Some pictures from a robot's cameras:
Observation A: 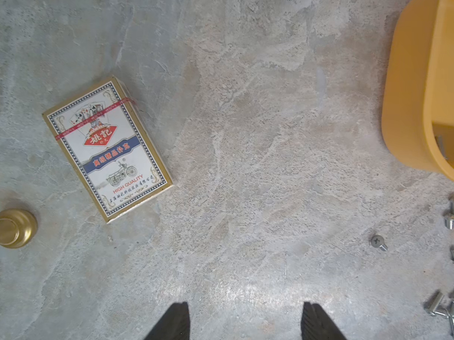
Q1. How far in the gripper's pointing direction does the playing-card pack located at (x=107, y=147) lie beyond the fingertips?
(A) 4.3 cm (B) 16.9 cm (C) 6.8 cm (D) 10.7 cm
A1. (D) 10.7 cm

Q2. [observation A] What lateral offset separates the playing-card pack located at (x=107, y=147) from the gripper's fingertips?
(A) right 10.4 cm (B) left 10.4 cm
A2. (B) left 10.4 cm

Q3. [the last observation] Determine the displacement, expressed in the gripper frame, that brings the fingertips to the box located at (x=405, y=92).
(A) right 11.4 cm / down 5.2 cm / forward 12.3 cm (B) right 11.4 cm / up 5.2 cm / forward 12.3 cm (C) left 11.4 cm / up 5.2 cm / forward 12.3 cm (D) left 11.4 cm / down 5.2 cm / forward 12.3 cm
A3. (B) right 11.4 cm / up 5.2 cm / forward 12.3 cm

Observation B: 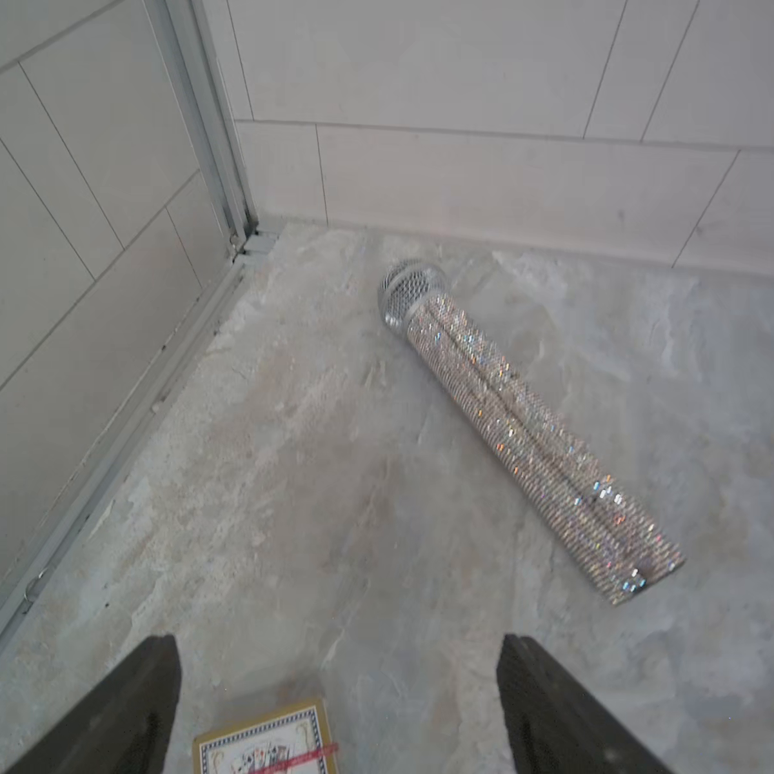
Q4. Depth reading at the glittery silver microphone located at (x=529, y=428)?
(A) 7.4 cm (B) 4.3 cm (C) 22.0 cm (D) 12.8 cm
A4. (C) 22.0 cm

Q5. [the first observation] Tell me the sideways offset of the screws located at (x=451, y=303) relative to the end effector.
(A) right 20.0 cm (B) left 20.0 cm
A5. (A) right 20.0 cm

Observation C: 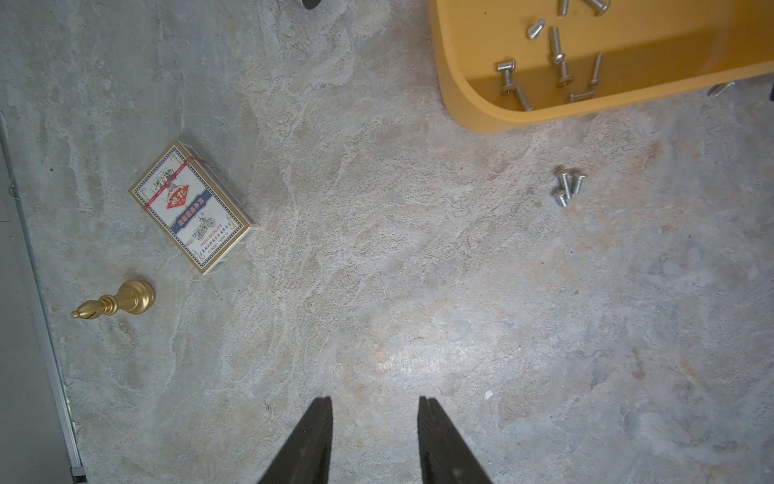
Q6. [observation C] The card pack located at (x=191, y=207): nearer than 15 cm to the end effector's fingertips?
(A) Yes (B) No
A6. (B) No

